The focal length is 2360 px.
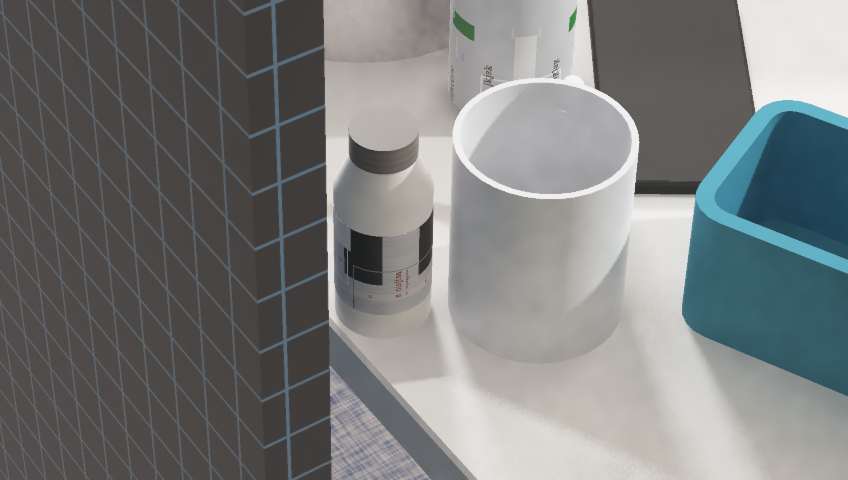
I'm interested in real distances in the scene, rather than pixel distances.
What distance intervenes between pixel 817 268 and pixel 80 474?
37.1cm

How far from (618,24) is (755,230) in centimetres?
23.3

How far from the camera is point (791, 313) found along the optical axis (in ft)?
3.35

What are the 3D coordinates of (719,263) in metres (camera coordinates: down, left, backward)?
(0.010, -0.128, -1.025)

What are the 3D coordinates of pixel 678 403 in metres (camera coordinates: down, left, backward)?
(0.071, -0.111, -1.028)

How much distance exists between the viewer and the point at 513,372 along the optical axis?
1040 mm

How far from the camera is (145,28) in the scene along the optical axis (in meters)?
0.56

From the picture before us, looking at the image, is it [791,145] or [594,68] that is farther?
[594,68]

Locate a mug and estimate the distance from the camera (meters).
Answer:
(535, 245), 0.996 meters

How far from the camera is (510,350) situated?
3.417ft

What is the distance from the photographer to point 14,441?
0.81 meters

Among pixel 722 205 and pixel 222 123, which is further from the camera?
pixel 722 205

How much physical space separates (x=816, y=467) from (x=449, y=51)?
28.8cm

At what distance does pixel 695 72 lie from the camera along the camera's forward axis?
118.3cm

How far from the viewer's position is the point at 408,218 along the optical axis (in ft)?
3.31

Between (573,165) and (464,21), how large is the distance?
105mm

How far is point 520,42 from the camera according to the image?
111.8 cm

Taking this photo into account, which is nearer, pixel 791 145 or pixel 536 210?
pixel 536 210
